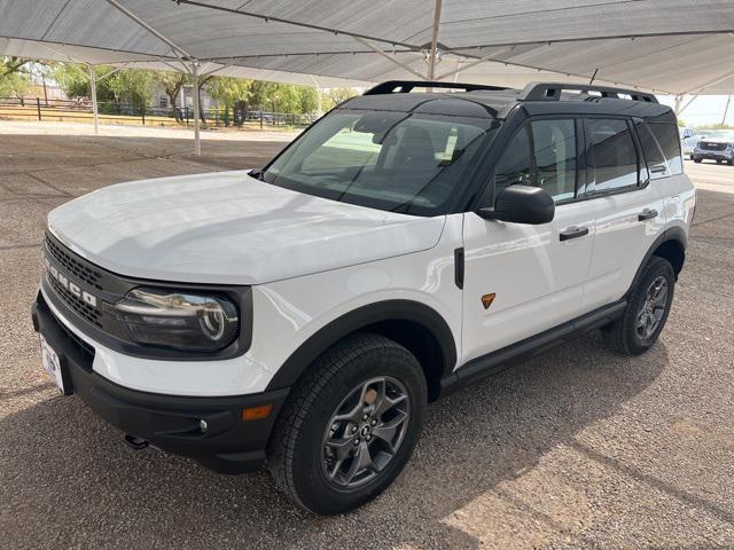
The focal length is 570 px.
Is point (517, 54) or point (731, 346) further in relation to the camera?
point (517, 54)

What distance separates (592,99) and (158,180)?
275cm

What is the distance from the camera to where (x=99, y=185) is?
10898 millimetres

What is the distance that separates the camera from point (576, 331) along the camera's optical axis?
345 cm

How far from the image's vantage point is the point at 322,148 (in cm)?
354

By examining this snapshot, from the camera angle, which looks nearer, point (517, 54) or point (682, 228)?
point (682, 228)

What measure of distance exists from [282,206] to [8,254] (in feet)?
15.4

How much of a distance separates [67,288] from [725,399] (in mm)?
3956

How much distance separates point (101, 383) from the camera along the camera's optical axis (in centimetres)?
203

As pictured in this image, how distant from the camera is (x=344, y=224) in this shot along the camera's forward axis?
238 cm

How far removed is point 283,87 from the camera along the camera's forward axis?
177 ft

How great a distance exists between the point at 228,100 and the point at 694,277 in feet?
148

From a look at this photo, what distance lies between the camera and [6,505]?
2.40 meters

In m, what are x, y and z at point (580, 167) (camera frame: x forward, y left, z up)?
(3.31, -1.25, 0.63)

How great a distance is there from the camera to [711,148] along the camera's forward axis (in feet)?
96.6

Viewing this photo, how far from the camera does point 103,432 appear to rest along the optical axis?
9.59 feet

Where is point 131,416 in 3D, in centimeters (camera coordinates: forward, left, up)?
(196, 82, -49)

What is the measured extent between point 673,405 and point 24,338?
173 inches

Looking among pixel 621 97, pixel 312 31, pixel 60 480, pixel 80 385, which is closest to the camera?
pixel 80 385

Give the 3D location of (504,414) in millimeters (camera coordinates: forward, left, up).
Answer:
(3371, -816, -829)

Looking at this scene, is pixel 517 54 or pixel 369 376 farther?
pixel 517 54

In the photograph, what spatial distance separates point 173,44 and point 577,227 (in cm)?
1552

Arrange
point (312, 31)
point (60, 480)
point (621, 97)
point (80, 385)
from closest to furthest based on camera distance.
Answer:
point (80, 385)
point (60, 480)
point (621, 97)
point (312, 31)
